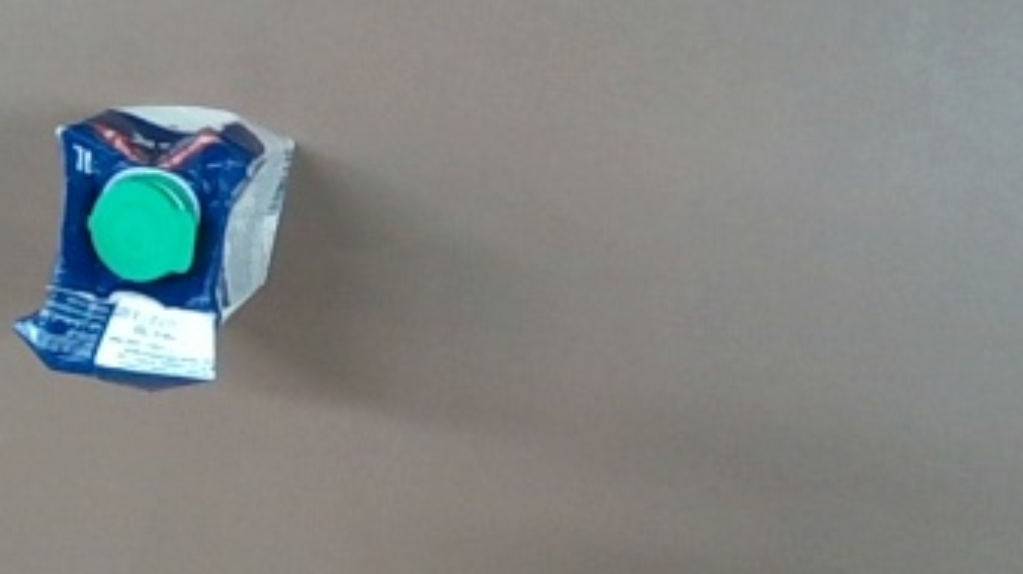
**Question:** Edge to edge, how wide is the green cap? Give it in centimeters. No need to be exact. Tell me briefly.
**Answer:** Roughly 3 centimeters.

